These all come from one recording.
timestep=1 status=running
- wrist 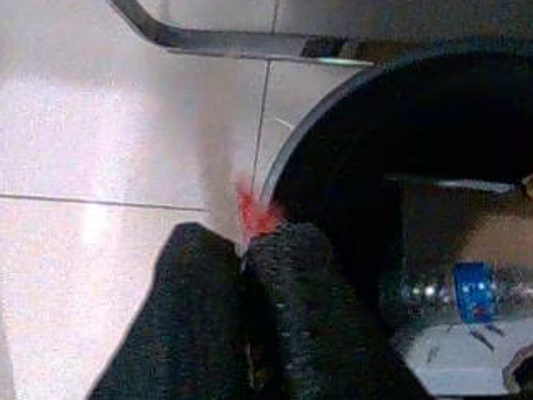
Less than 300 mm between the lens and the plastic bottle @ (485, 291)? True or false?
False
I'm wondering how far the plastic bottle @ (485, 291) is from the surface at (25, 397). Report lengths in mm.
About 553 mm
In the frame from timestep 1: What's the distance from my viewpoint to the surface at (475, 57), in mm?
About 414 mm
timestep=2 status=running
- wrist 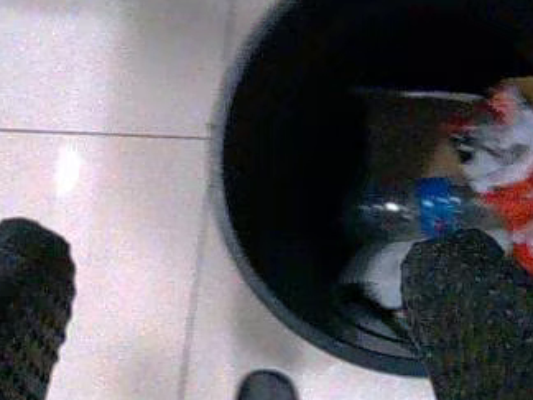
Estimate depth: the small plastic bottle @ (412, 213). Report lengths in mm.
About 562 mm
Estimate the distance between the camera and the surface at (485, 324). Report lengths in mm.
About 80 mm
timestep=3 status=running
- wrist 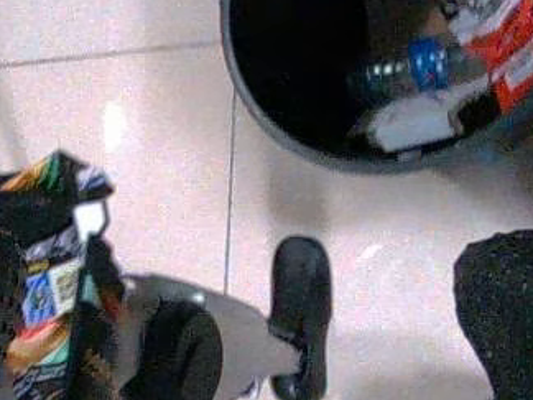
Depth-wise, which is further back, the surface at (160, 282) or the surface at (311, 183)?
The surface at (311, 183)
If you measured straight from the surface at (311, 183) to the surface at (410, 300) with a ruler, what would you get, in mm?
About 160 mm
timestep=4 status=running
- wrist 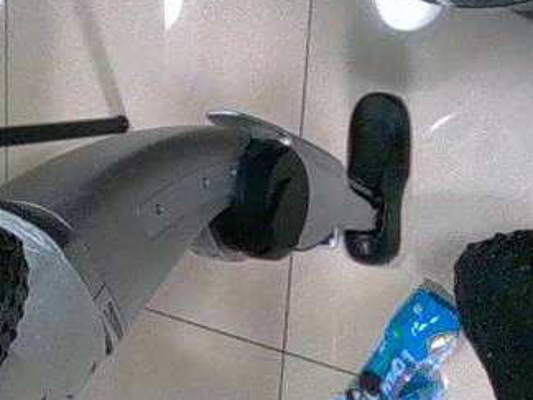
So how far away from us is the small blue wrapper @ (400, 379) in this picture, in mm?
About 716 mm
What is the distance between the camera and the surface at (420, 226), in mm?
About 705 mm
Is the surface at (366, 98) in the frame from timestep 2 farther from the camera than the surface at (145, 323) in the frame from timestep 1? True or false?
True
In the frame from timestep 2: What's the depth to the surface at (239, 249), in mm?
About 409 mm
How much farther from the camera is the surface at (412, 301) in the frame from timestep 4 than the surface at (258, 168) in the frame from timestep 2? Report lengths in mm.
241 mm
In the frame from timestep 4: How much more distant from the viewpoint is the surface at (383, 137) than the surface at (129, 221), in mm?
About 401 mm
